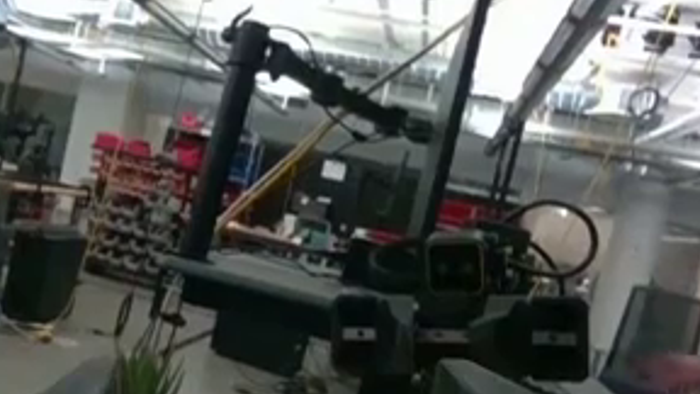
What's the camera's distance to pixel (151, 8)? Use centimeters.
477.9cm.

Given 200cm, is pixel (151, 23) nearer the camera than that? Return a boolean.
False

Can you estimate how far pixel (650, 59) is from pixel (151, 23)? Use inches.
113.1in.

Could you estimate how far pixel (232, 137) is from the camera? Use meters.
1.245m.

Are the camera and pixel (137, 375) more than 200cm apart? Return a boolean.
False

